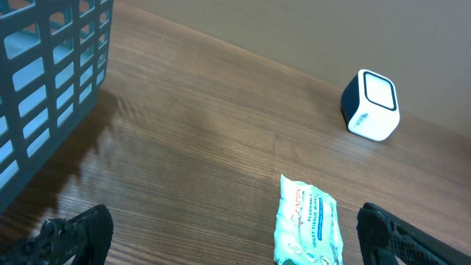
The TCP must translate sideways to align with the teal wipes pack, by 7 cm to the right.
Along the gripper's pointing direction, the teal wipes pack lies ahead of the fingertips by 10 cm.
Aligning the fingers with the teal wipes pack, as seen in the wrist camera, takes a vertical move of 13 cm down.
